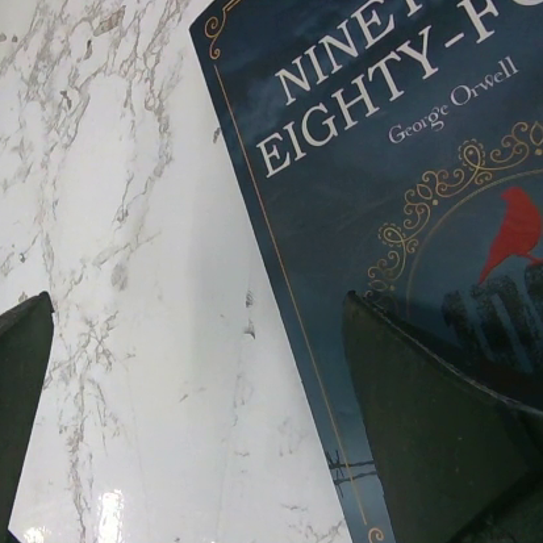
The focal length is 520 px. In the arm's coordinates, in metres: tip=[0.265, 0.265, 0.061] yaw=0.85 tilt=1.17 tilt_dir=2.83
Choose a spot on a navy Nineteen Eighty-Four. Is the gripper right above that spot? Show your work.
Navy Nineteen Eighty-Four: at (443, 184)
Where the gripper would land: (271, 309)
Offset right in the picture ≈ 0.060 m
Offset up in the picture ≈ 0.033 m
Picture right, in the arm's axes = (cos(yaw), sin(yaw)) = (cos(0.85), sin(0.85)) = (0.660, 0.751)
Picture up, in the arm's axes = (-sin(yaw), cos(yaw)) = (-0.751, 0.660)
Move = offset right · picture right + offset up · picture up = 0.060 · (0.660, 0.751) + 0.033 · (-0.751, 0.660) = (0.015, 0.067) m
Goal = tip + move = (0.265, 0.265) + (0.015, 0.067) = (0.280, 0.332) m
Length of the move = √(0.015² + 0.067²) = 0.069 m
Lined up (within 0.02 m)? 0.069 ≥ 0.02, so no
